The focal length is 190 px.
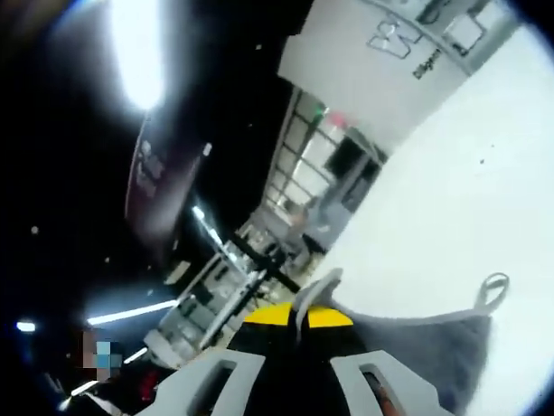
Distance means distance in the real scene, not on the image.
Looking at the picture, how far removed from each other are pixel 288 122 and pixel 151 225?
3902 millimetres

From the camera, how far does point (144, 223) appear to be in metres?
0.643

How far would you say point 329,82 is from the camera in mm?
2189

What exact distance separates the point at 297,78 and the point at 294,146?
6.548 ft

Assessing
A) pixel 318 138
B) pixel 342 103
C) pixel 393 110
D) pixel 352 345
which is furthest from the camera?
pixel 318 138

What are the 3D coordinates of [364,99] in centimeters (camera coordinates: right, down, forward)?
(112.7, -146.2, 206.6)

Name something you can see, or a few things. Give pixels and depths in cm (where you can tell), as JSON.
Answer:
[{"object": "table", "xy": [462, 172]}, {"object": "grey towel", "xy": [426, 348], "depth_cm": 7.9}]

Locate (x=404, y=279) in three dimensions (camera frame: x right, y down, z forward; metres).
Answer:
(0.145, 0.082, 0.173)

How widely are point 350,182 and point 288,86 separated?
224.7 cm

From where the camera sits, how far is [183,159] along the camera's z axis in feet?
1.665

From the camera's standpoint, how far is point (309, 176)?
4.666 meters

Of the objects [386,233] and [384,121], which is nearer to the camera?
[386,233]

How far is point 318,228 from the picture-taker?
2.459 meters

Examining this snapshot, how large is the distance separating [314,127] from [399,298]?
3.952 m

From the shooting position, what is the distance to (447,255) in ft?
0.428

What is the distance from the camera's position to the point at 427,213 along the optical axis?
21.6 centimetres

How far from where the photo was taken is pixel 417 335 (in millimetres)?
98

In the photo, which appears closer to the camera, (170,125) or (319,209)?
(170,125)
